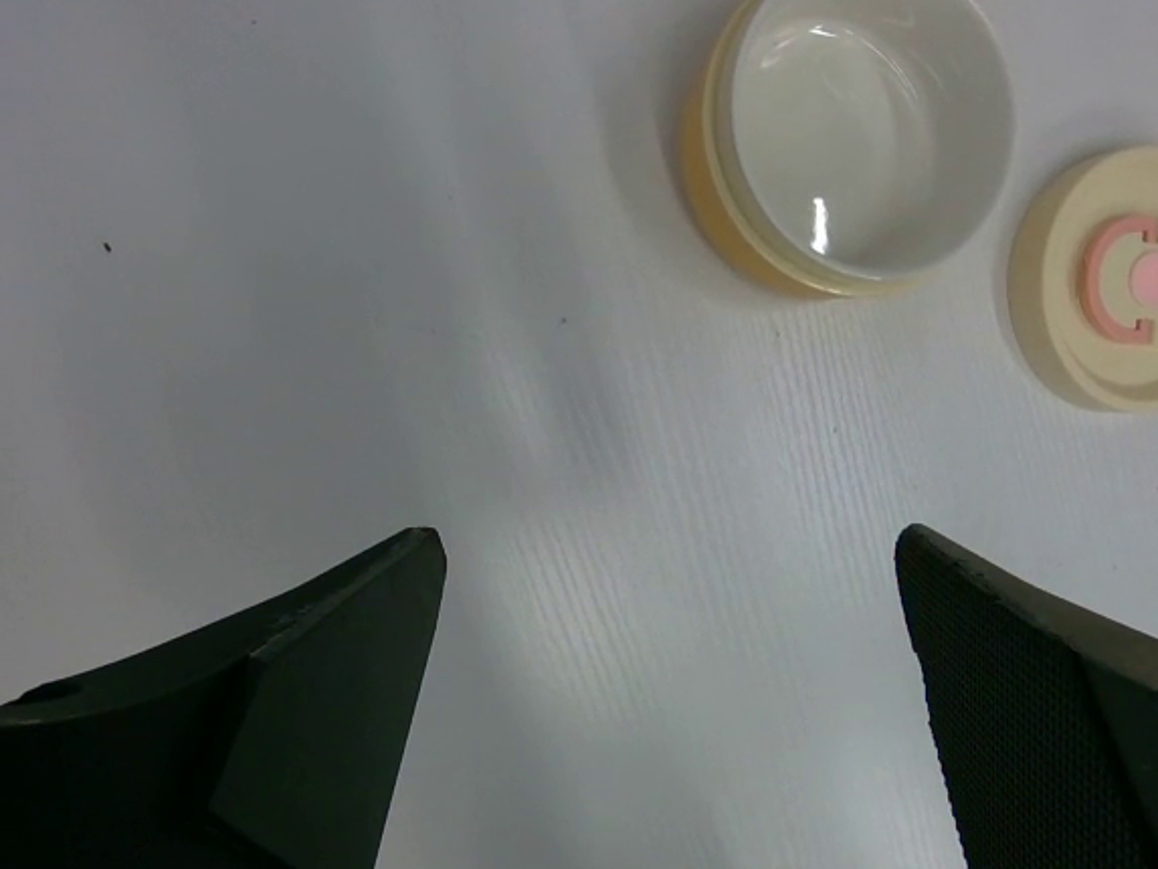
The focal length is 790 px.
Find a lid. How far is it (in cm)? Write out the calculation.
Location: (1134, 251)
Edges: (1130, 150), (1130, 411)
Apparent size = 411 − 150 = 261 px
Physical size ≈ 11.2 cm
Depth = focal length × physical size ÷ apparent size = 790 × 11.2 ÷ 261 = 33.9 cm
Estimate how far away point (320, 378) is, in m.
0.273
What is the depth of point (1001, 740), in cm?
10.3
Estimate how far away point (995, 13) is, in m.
0.328
